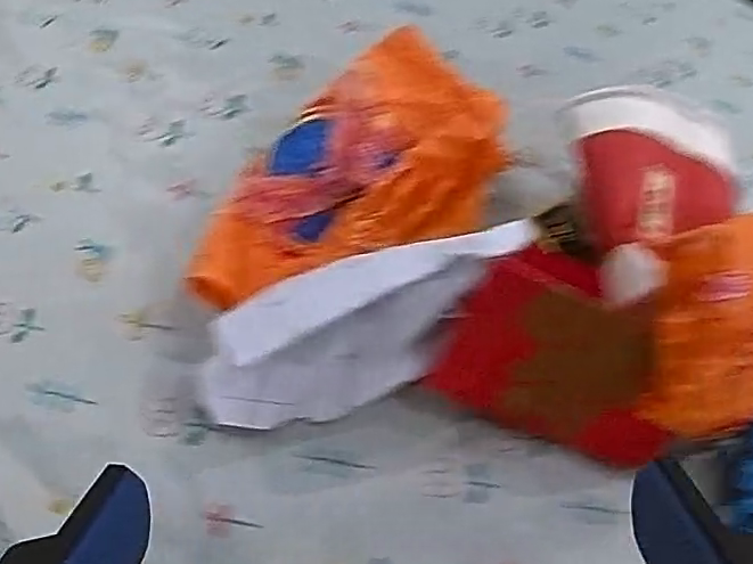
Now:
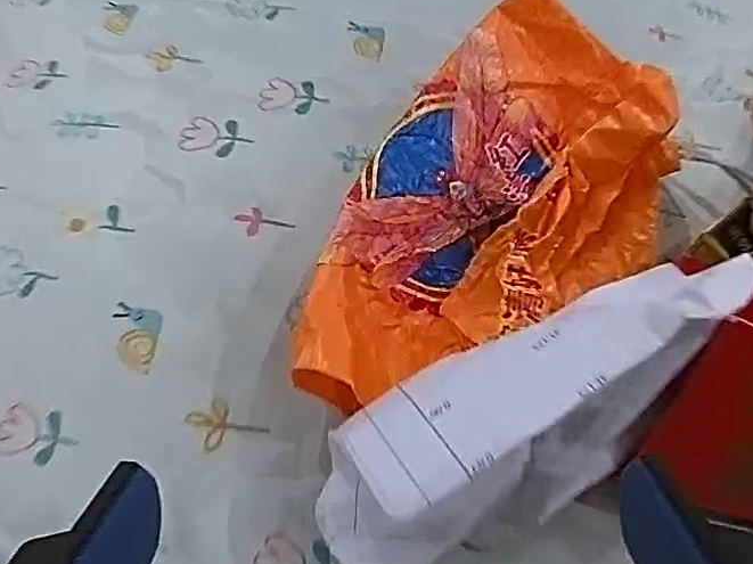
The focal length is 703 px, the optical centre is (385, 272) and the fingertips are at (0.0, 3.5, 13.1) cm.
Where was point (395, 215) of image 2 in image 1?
[280, 188]
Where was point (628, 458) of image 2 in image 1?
[429, 368]
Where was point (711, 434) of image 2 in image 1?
[489, 351]
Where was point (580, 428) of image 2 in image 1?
[381, 333]
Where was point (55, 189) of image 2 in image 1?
[44, 161]
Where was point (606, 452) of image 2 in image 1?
[410, 360]
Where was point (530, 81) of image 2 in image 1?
[397, 100]
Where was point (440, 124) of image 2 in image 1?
[322, 128]
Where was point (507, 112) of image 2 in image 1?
[375, 121]
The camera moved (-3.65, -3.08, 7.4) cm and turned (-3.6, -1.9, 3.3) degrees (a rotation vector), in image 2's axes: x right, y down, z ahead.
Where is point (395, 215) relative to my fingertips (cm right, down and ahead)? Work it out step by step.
In image 1: (280, 188)
Lens distortion: small
Without the rotation = (280, 188) rotated by (3.6, 1.9, -3.3) degrees = (297, 149)
Parallax in x = 297 − 395 = -98 px
Pixels from centre = 297 − 385 = -88 px
Depth = (focal length × move right − pixels from centre × move ahead) ÷ parallax = (703 × (-3.65) − (-88) × 7.4) ÷ (-98) = (-2565.95 − (-651.2)) ÷ (-98) = -1914.75 ÷ (-98) = 19.5 cm
Right of the camera = (x − centre x) × depth ÷ focal length = (395 − 385) × 19.5 ÷ 703 = 0.3 cm
Down from the camera = (y − centre y) × depth ÷ focal length = (215 − 272) × 19.5 ÷ 703 = -1.6 cm
Offset = (right, down, depth) − fingertips = (0.3, -1.6, 19.5) − (0.0, 3.5, 13.1) = (0.3, -5.1, 6.4) cm
Would closing now pinch that exact spot? no
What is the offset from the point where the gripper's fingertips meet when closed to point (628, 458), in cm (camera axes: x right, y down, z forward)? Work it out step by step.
In image 1: (429, 368)
Lens distortion: too large to triangulate
Estimated depth ≈ 16.7 cm
Right of the camera ≈ 6.2 cm
Down from the camera ≈ 4.7 cm
Offset = (right, down, depth) − fingertips = (6.2, 4.7, 16.7) − (0.0, 3.5, 13.1) = (6.2, 1.2, 3.6) cm
Would closing now pinch that exact spot? no
